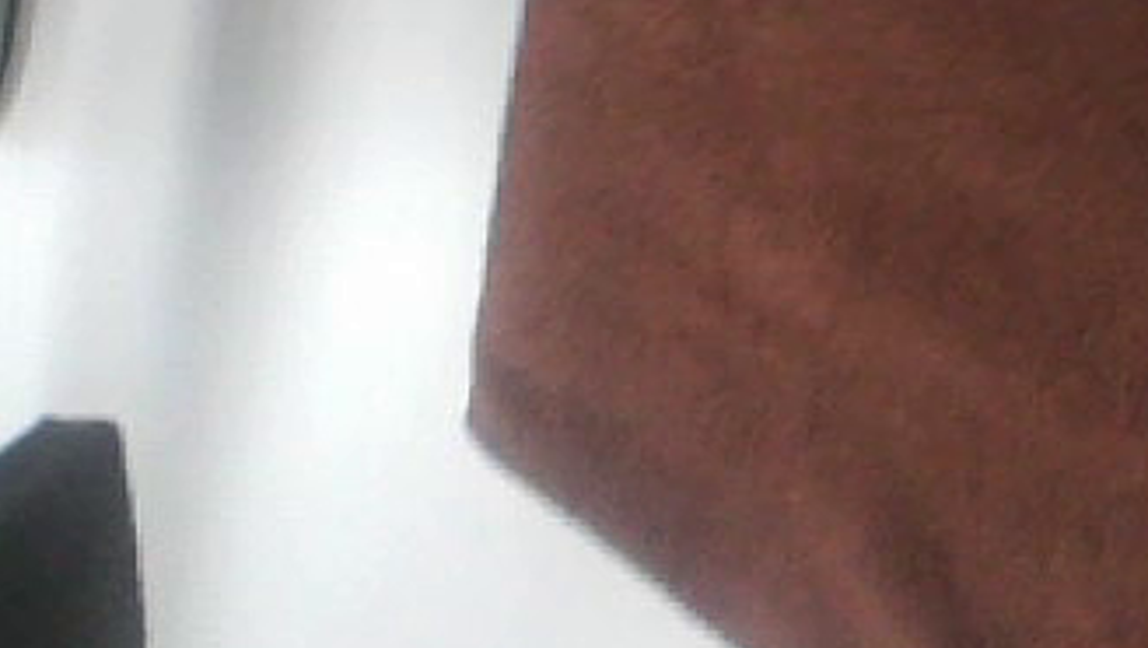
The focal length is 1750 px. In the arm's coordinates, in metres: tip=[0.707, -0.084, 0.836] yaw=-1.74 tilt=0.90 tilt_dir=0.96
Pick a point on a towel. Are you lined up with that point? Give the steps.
Towel: at (1086, 309)
Spot straight below the gripper: (1122, 415)
Error right in the image: about -0.004 m
Error up in the image: about 0.010 m
Image right, in the arm's axes = (cos(yaw), sin(yaw)) = (cos(-1.74), sin(-1.74)) = (-0.168, -0.986)
Image up, in the arm's axes = (-sin(yaw), cos(yaw)) = (0.986, -0.168)
Move = error right * image right + error up * image up = -0.004 * (-0.168, -0.986) + 0.010 * (0.986, -0.168) = (0.011, 0.002) m
Goal = tip + move = (0.707, -0.084) + (0.011, 0.002) = (0.718, -0.082) m
Length of the move = sqrt(0.011^2 + 0.002^2) = 0.011 m
Lined up (within 0.02 m)? 0.011 < 0.02, so yes
